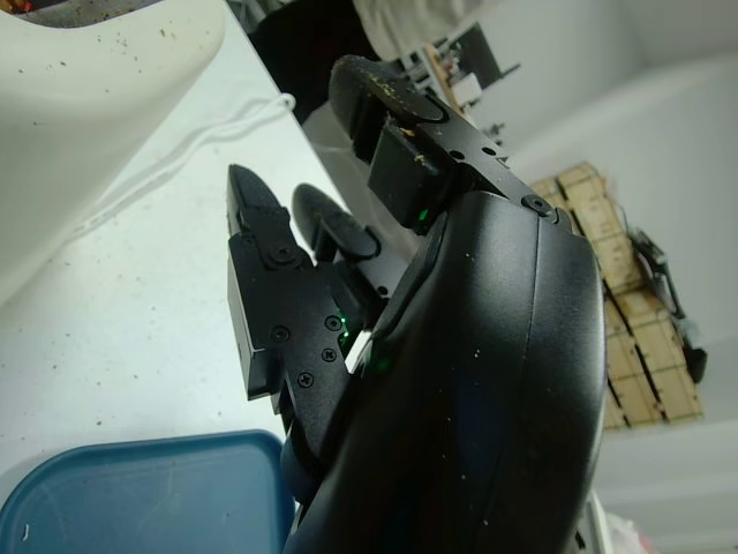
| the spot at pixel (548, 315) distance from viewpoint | 0.2 feet |
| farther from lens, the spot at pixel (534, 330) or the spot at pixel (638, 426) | the spot at pixel (638, 426) |
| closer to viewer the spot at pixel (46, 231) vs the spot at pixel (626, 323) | the spot at pixel (46, 231) |
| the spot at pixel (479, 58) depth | 10.2 feet |
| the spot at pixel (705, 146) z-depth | 8.2 feet |
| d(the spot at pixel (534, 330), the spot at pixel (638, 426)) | 11.8 feet |
